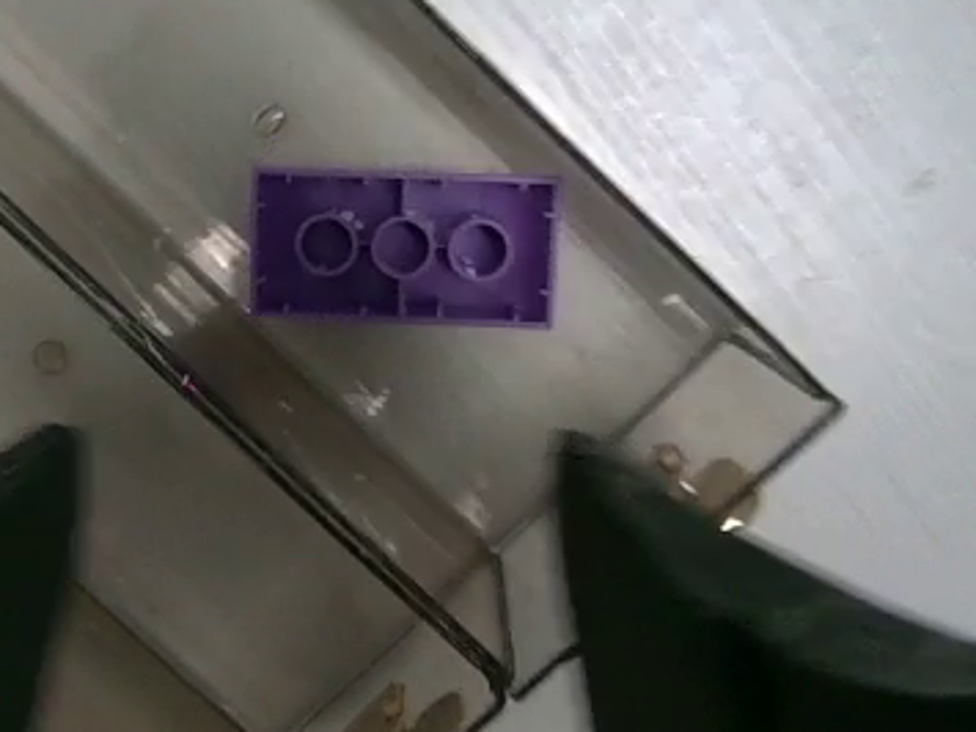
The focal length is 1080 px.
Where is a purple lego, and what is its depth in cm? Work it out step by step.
Location: (455, 249)
Edge pixels: (254, 240), (553, 252)
Apparent size = √((553 - 254)² + (252 - 240)²) = 299 px
Real size ≈ 6.2 cm
Distance from the camera = focal length · real size / apparent size = 1080 · 6.2 / 299 = 22.4 cm
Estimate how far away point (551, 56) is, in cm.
23.9
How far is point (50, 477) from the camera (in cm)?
13.1
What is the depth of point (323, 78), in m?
0.24
